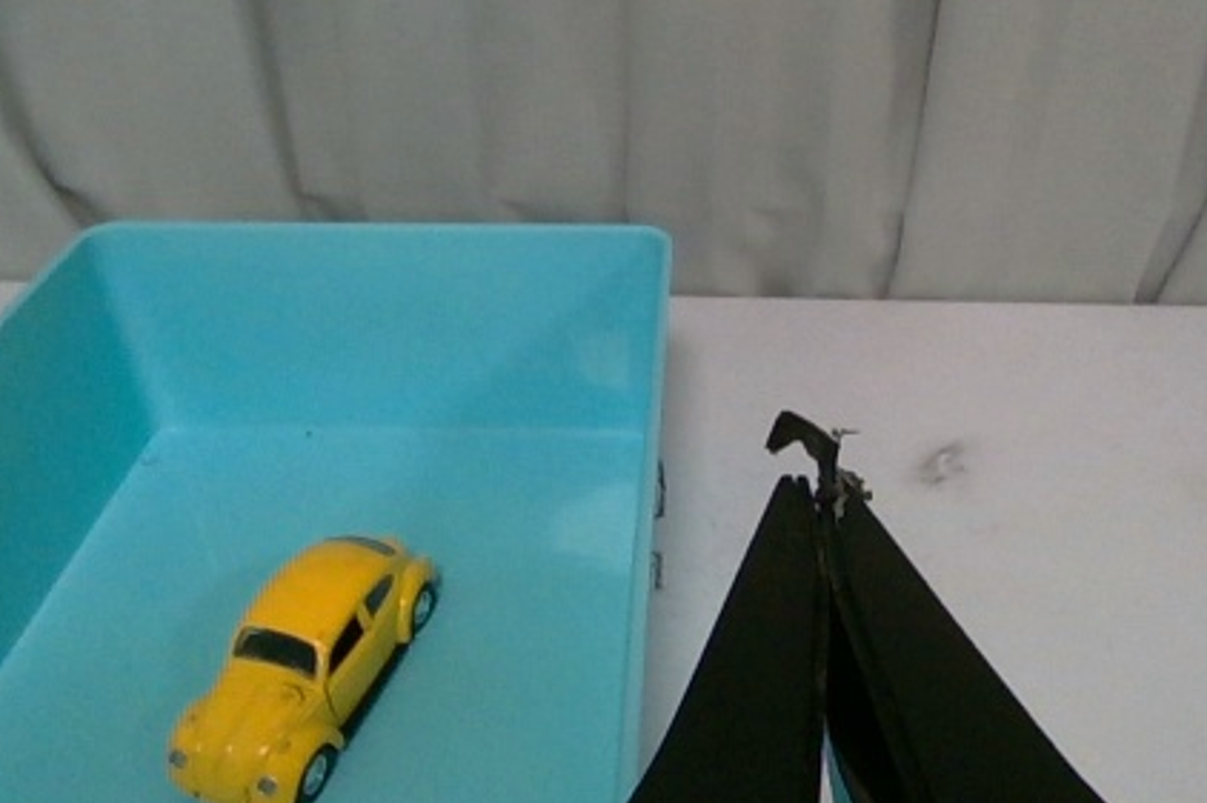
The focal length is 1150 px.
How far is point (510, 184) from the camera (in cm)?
55.4
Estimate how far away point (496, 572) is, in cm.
43.4
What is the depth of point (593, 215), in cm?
56.5
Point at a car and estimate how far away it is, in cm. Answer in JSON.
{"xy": [253, 747], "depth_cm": 33.5}
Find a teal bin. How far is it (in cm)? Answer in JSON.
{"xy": [210, 398], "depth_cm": 50.2}
